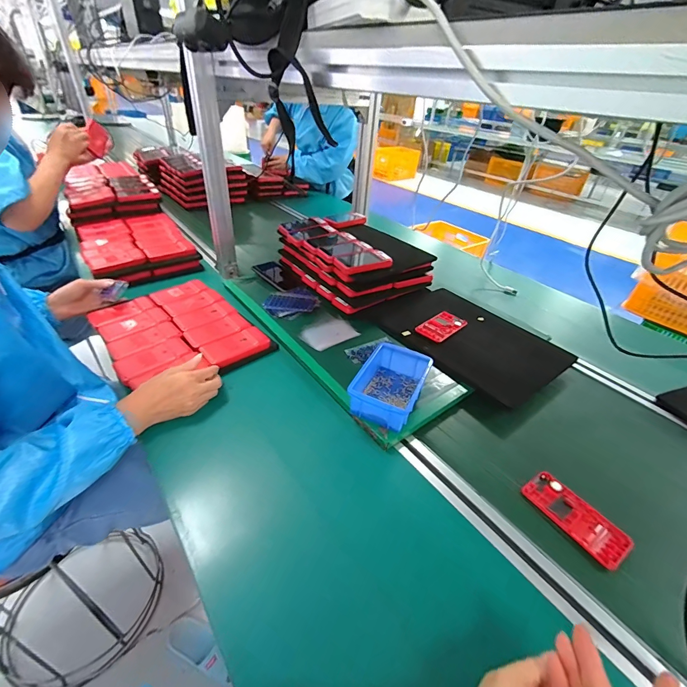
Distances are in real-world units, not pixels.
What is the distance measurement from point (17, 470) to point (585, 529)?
701mm

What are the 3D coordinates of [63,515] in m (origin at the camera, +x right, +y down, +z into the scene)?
(-0.430, 0.264, 0.533)

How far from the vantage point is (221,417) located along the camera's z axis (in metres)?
0.57

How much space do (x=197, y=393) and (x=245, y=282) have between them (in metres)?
0.42

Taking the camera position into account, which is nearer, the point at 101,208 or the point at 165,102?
the point at 101,208

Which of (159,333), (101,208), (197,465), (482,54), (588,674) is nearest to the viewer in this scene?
(588,674)

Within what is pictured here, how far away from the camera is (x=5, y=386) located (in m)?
0.47

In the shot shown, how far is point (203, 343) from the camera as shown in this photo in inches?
26.28

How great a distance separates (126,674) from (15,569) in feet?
1.83

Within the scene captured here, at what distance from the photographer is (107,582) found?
1015 mm

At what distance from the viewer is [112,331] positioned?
686 millimetres

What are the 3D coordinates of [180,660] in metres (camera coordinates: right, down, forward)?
(-0.407, 0.795, 0.868)

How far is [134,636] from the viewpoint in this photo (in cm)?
89.8

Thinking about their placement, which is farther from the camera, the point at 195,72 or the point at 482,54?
the point at 195,72

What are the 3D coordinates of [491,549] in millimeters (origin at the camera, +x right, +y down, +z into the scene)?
(180, 250, 421)

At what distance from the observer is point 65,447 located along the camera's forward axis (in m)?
0.42

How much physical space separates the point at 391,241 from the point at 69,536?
35.29 inches

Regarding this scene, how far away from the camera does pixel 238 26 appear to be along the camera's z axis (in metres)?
0.50

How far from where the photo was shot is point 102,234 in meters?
1.01

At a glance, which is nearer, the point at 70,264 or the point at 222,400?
the point at 222,400

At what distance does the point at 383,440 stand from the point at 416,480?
7.6 centimetres

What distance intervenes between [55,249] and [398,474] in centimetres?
131.1

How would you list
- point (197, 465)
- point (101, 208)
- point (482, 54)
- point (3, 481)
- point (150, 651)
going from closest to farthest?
point (482, 54)
point (3, 481)
point (197, 465)
point (150, 651)
point (101, 208)
